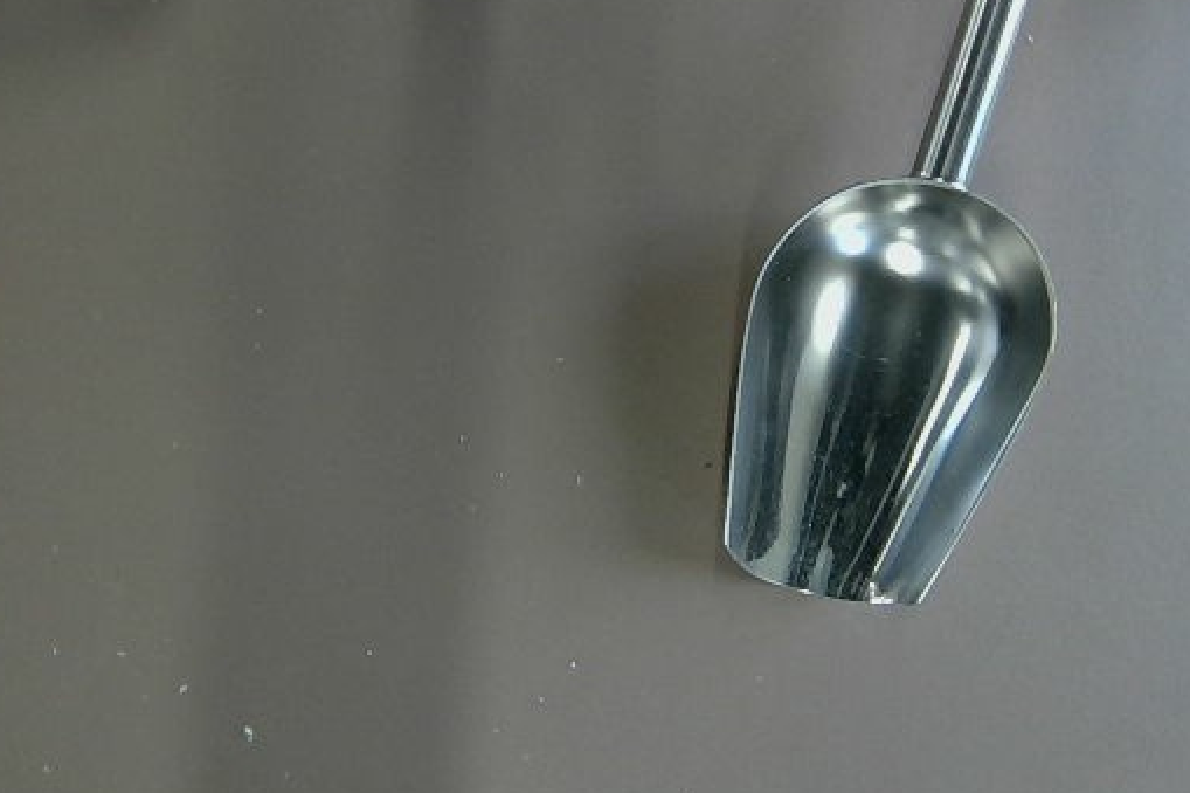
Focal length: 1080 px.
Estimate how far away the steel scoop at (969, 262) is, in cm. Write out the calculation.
Actual span ≈ 7.8 cm
Opposite edges: (823, 204), (1053, 296)
Span in the image = √((1053 - 823)² + (296 - 204)²) = 248 px
Depth = focal length × actual span / span in the image = 1080 × 7.8 / 248 = 34.0 cm
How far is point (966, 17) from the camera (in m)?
0.341
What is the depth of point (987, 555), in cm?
38.2
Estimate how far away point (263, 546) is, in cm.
37.4
